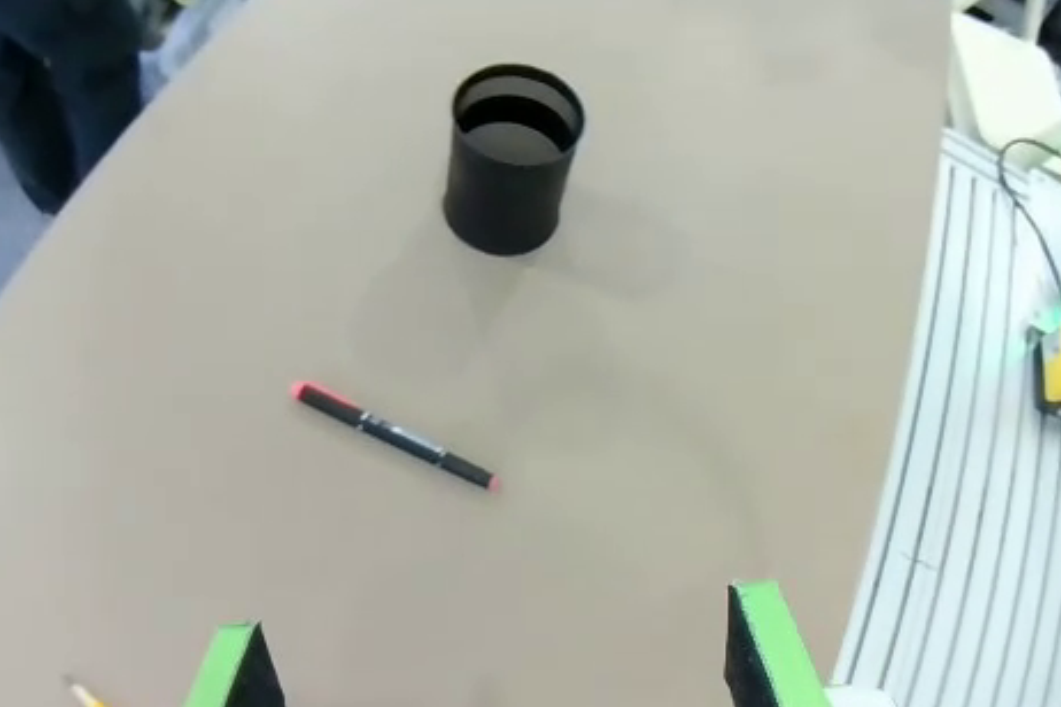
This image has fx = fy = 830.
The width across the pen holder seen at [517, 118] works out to 2.8 in.
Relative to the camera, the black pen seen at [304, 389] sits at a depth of 19.6 in.
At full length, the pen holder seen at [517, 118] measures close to 4.9 in.
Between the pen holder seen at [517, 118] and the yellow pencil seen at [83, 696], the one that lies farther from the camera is the pen holder.
